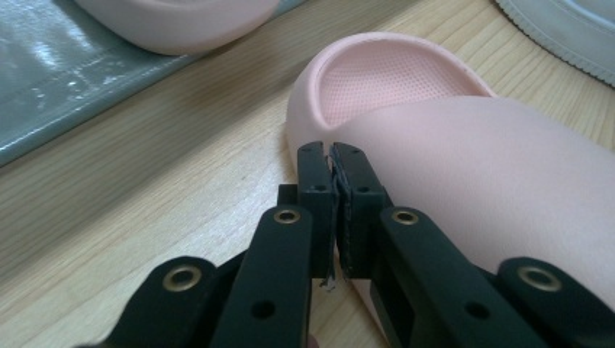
the spot at pixel (x=121, y=287) distance from viewpoint: 11.8 cm
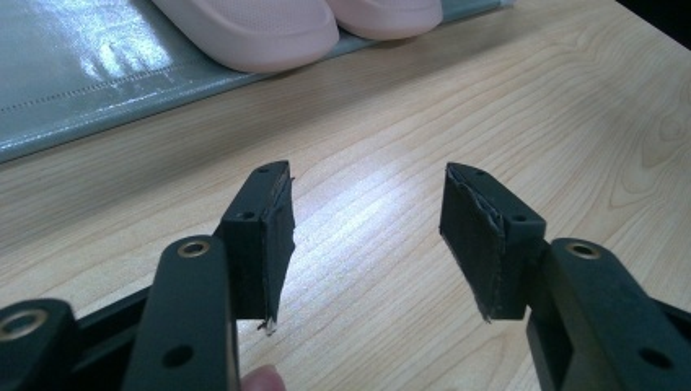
the spot at pixel (x=364, y=150) distance from viewpoint: 21.6 cm
